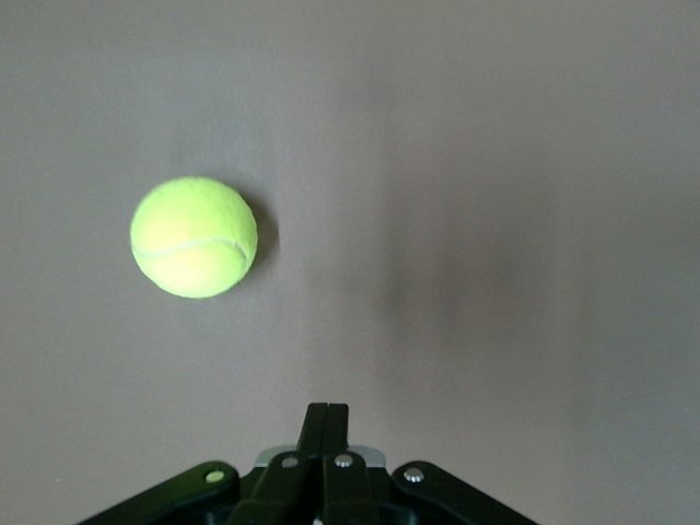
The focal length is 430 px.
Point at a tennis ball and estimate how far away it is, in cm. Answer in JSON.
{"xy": [193, 224], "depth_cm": 22.0}
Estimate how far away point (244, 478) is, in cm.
11.9
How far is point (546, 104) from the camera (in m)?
0.27
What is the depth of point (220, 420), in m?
0.28
